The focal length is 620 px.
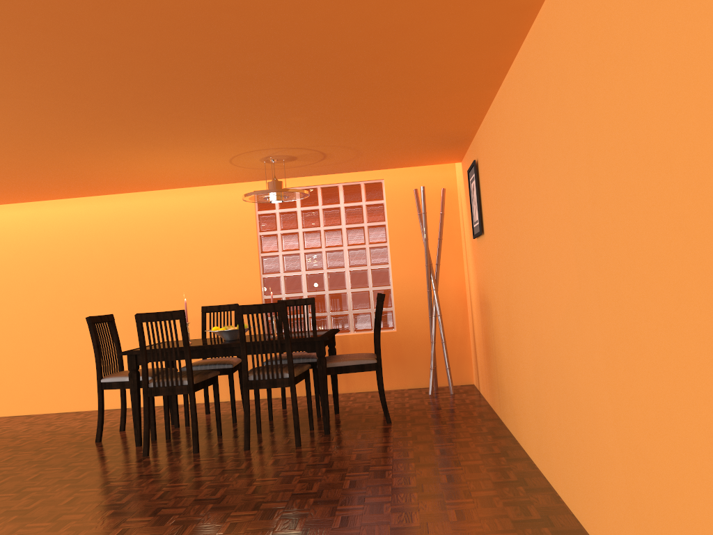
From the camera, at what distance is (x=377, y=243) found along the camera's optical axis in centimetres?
505

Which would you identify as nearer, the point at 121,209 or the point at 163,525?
the point at 163,525

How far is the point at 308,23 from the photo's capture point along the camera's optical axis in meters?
2.01

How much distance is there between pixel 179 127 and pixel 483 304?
2.17 metres

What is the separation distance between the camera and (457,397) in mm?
4462

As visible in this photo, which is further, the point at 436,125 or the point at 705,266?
the point at 436,125

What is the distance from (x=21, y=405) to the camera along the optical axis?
5.21m

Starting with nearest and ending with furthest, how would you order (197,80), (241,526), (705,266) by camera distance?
(705,266), (241,526), (197,80)

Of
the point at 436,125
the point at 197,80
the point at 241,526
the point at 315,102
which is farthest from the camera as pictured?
the point at 436,125

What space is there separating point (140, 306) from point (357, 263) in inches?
72.8

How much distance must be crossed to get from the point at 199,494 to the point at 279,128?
183 centimetres

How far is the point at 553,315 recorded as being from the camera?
2.20 m

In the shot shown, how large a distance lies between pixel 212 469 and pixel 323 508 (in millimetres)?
897

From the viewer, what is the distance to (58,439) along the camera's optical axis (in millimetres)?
4111

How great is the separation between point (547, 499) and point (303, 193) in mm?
2343

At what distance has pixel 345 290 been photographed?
5.06 m

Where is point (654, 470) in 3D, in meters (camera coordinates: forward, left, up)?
(1.40, -0.67, -0.46)

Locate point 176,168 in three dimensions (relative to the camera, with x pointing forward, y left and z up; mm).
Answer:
(4017, 1171, 646)

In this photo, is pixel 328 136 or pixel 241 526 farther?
pixel 328 136

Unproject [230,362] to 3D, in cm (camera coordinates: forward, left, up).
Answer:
(422, 86, -65)

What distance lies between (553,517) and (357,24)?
1805 millimetres

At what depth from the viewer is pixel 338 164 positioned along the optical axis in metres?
4.29

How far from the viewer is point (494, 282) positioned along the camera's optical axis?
348 cm
